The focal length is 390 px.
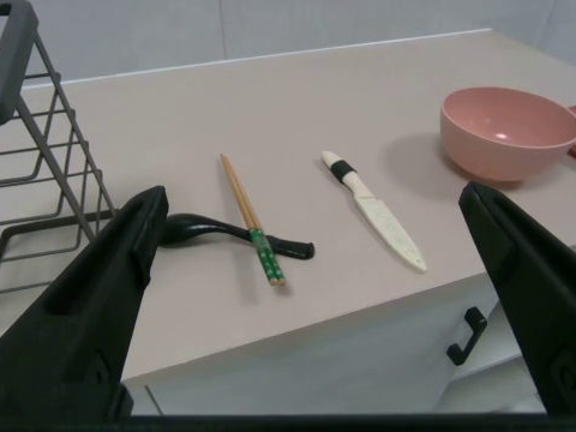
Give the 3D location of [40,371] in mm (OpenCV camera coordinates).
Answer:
(-42, 26, 65)

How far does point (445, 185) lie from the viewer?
0.46m

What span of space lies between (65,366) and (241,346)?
0.26 meters

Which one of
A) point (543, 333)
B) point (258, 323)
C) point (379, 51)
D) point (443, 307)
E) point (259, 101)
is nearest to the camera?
point (543, 333)

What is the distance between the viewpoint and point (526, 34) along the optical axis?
3.222ft

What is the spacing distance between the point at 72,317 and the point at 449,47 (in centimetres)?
93.2

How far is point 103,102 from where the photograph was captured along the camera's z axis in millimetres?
641

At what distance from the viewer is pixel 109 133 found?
562mm

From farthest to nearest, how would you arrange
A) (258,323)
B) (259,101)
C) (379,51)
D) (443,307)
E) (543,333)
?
(379,51) > (259,101) > (443,307) > (258,323) > (543,333)

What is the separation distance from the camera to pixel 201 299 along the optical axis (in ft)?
1.12

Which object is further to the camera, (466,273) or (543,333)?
(466,273)

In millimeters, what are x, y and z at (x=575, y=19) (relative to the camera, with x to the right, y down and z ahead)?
(732, -500, 1001)

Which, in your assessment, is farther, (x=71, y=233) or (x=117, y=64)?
(x=117, y=64)

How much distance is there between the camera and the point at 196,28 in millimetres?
711

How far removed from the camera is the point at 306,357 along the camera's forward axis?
38.0 cm

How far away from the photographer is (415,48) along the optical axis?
82.9 centimetres

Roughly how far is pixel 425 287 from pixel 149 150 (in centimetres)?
38.6

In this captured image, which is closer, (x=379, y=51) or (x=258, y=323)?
(x=258, y=323)

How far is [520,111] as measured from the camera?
0.50m

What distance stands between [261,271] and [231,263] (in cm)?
3.1

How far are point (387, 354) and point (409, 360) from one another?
0.181 ft

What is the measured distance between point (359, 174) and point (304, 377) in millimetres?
242

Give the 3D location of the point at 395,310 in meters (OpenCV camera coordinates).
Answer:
(0.095, 0.084, 0.348)
